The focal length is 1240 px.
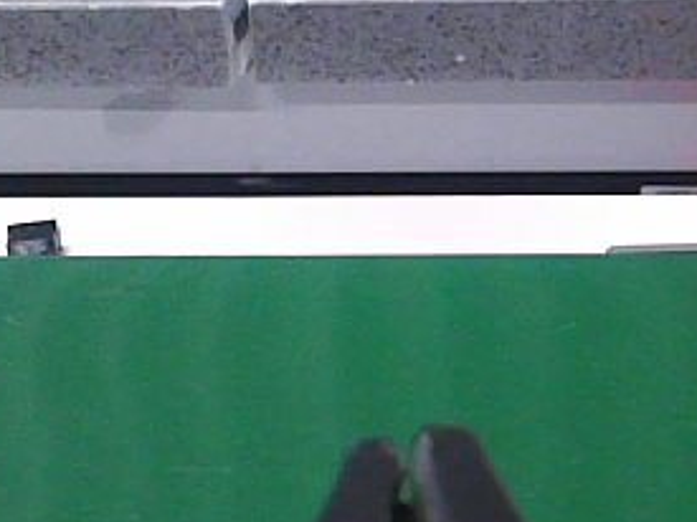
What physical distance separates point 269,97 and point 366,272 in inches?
7.84

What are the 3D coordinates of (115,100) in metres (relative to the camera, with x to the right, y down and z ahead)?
(-0.104, -0.072, 0.558)

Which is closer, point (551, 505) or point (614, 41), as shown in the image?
point (551, 505)

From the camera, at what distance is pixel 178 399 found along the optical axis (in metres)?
0.323

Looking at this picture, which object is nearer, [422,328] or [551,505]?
[551,505]

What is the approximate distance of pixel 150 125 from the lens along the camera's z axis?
0.567m

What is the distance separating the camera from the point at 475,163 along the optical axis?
561 millimetres

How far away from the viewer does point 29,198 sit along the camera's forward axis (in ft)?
1.922

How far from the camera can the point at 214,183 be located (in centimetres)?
58.1

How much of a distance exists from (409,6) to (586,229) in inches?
4.72

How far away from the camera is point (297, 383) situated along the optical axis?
0.325 meters

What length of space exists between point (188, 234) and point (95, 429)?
0.778 feet

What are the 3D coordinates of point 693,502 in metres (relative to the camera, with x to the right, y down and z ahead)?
(0.076, 0.053, 0.275)

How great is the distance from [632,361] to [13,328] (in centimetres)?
17.1

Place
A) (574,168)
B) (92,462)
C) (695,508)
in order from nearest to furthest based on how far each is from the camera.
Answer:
(695,508) < (92,462) < (574,168)

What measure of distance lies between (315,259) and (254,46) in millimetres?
176

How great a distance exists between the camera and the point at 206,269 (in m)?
0.377

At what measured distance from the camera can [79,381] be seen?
1.092ft

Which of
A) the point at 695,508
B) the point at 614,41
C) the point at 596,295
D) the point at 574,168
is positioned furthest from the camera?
the point at 574,168

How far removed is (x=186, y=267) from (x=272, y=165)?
20.1 cm

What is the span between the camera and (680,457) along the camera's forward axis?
0.289 metres

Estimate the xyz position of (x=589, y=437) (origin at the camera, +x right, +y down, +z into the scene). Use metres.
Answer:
(0.057, 0.042, 0.298)

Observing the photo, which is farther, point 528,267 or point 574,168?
point 574,168
